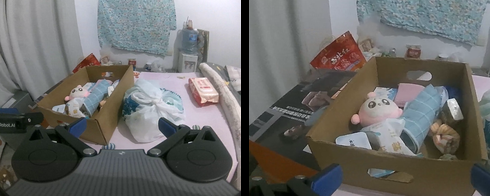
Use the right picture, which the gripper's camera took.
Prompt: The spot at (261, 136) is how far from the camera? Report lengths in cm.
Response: 54

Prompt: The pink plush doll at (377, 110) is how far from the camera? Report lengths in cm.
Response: 40

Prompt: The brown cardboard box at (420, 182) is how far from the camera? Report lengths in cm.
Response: 27

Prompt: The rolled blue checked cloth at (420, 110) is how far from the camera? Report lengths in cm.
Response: 39

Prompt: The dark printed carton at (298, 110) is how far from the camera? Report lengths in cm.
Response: 62

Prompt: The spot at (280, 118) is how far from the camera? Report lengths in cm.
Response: 59

